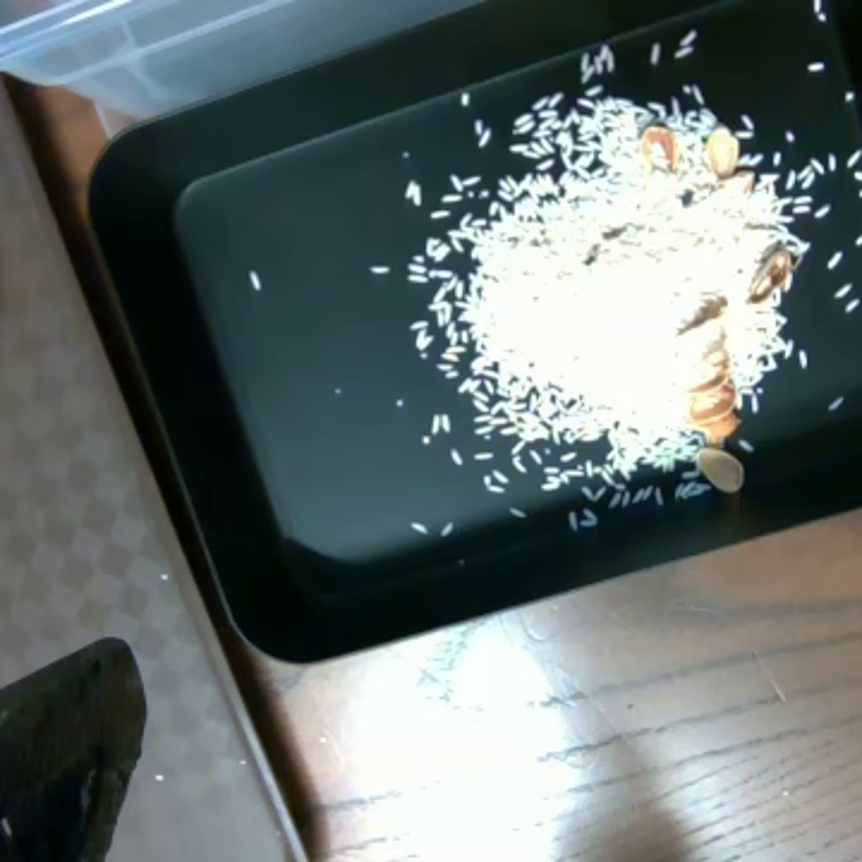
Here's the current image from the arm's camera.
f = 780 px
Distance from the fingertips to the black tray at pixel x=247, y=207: 25 cm.
